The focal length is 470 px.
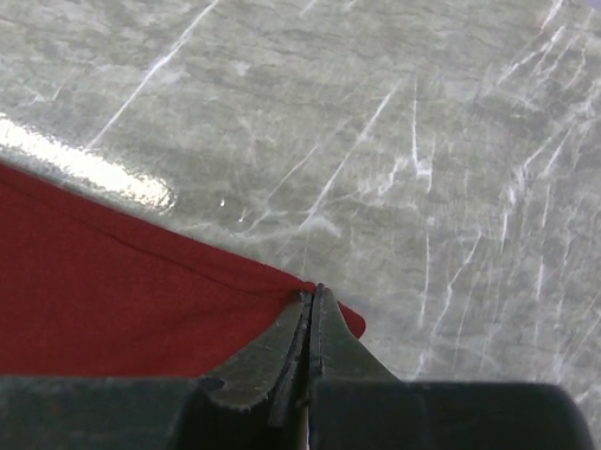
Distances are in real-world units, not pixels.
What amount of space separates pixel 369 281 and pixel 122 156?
0.15 metres

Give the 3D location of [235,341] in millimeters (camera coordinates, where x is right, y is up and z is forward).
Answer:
(-37, -67, 269)

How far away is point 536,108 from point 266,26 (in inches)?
6.71

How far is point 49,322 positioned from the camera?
0.27m

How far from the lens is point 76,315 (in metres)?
0.27

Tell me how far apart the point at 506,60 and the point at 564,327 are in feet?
0.55

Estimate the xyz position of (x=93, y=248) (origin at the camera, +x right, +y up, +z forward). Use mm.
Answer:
(-117, -13, 270)

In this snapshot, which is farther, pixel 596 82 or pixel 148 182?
pixel 596 82

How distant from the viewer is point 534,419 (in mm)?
31

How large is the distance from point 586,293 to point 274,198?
0.660 ft

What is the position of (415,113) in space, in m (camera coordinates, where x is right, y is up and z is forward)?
(0.068, 0.066, 0.275)

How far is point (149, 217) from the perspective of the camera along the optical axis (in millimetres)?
262

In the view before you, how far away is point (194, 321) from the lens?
0.879 feet

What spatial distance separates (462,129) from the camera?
277mm

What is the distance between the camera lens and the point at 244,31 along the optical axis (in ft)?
0.89

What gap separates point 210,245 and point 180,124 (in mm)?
69

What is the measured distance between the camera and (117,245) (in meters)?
0.27

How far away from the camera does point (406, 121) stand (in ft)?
0.90

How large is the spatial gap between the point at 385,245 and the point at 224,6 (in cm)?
16.5
